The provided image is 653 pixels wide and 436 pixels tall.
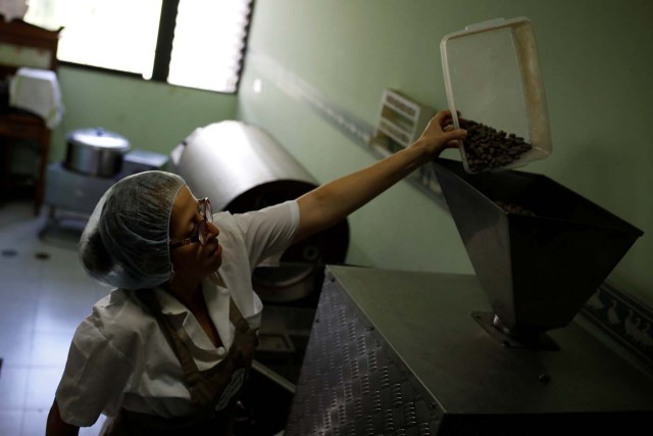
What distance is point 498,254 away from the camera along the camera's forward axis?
158cm

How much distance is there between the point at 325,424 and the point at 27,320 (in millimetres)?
2789

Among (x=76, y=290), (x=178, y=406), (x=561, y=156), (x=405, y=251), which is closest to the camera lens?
(x=178, y=406)

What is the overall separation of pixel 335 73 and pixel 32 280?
2.50 m

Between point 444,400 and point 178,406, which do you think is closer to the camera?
point 444,400

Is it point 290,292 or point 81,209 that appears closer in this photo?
point 290,292

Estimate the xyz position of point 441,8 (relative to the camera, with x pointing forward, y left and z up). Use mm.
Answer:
(2840, -514, 937)

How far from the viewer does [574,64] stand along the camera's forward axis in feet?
6.86

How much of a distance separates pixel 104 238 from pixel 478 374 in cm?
101

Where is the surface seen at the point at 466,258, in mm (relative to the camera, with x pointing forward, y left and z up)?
(2508, -555, -161)

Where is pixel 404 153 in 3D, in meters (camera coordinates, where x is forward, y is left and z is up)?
(1.94, -0.24, 0.20)

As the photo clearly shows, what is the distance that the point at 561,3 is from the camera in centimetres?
217

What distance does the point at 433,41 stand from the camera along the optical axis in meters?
2.89

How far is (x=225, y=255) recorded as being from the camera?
194cm

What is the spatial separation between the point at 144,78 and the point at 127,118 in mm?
422

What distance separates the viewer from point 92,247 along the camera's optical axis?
1697mm

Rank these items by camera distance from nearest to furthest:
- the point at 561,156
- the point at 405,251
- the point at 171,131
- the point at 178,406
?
the point at 178,406, the point at 561,156, the point at 405,251, the point at 171,131

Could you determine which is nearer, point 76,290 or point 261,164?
point 261,164

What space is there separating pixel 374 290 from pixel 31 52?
14.9 ft

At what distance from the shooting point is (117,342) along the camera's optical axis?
1601 mm

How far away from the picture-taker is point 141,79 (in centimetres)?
597

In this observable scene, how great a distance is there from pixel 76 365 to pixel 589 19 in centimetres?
185

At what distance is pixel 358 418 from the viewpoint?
1.68m
